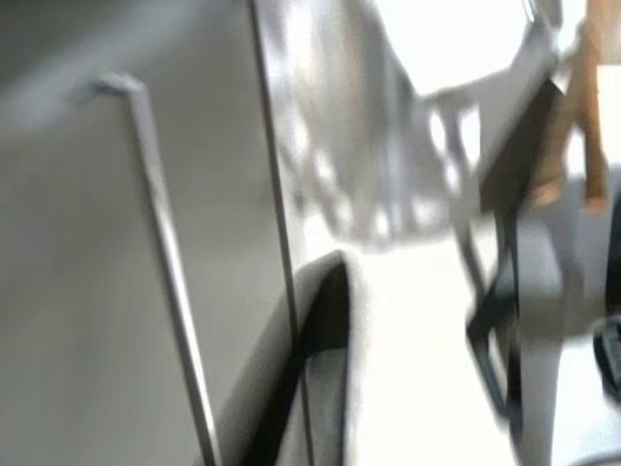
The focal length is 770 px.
lens-to-point at (71, 70) distance - 0.45m
the point at (39, 81) depth from viewpoint - 0.42m
the point at (32, 100) camera distance - 0.41m
the point at (206, 72) depth value - 0.67m
deeper object, the point at (296, 33) vs the point at (194, 398) - The point at (296, 33)
